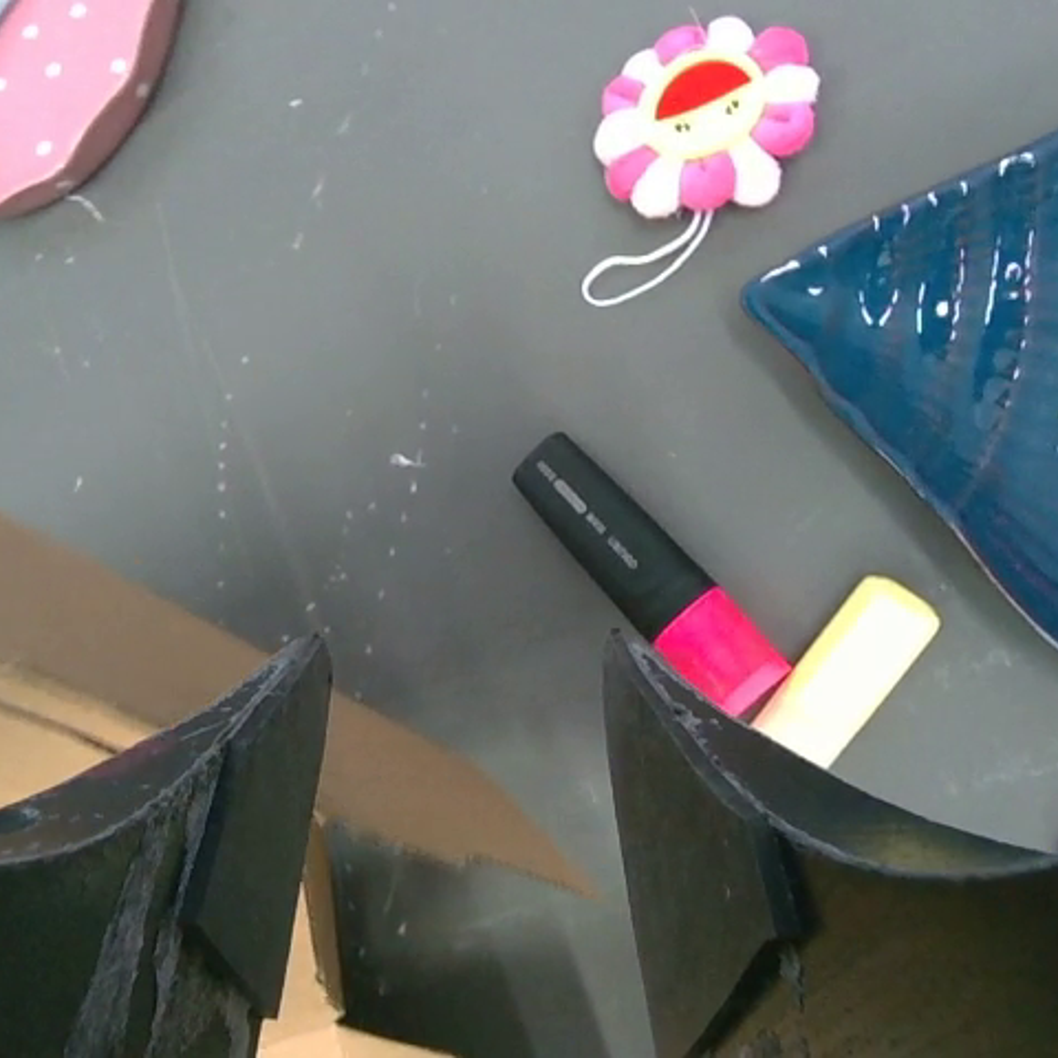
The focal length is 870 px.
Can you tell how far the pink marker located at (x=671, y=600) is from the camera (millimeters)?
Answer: Looks like 259mm.
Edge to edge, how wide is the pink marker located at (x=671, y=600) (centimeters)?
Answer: I'd put it at 2.6cm.
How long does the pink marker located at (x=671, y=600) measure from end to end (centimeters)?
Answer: It comes to about 10.4cm.
